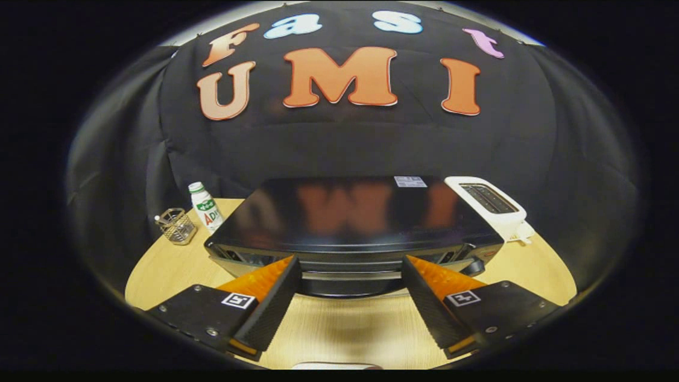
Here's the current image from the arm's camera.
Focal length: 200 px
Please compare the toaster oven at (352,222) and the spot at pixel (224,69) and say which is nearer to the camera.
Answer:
The toaster oven at (352,222).
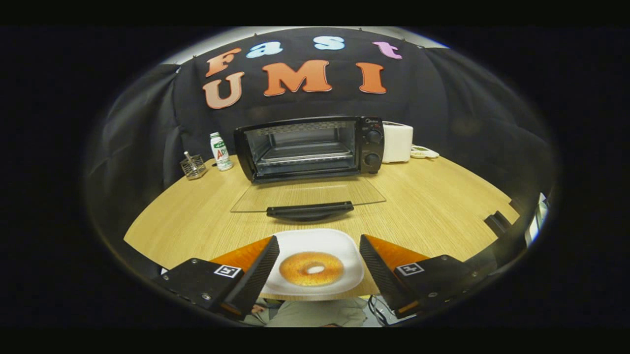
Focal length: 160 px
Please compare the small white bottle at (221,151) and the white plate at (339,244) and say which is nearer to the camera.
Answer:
The white plate.
